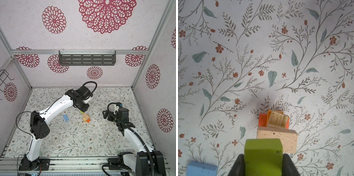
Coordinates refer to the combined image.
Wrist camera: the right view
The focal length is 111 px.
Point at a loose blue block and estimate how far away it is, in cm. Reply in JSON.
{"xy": [201, 172], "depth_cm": 24.1}
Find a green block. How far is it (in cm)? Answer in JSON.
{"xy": [263, 172], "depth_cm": 8.6}
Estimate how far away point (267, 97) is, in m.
0.25
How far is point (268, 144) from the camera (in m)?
0.09
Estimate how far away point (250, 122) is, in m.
0.25
